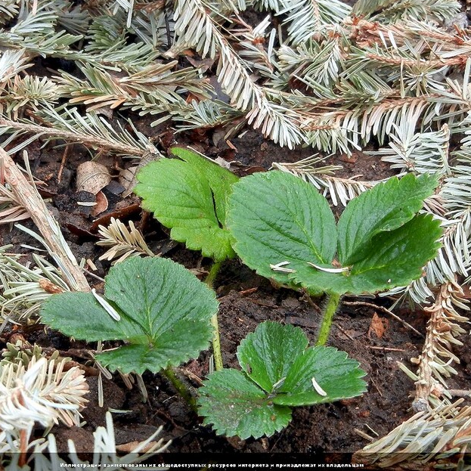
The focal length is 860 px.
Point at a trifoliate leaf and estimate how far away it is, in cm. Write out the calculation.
Pixel: (326, 246)
Edges: (227, 224), (438, 240)
Size in the image = √((438 - 227)² + (240 - 224)²) = 212 px
Actual size ≈ 7.4 cm
Depth = focal length · actual size / size in the image = 860 · 7.4 / 212 = 30.0 cm
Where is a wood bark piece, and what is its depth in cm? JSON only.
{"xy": [32, 206], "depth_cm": 33.3}
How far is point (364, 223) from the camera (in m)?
0.304
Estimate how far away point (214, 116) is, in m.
0.381
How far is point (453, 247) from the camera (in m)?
0.331
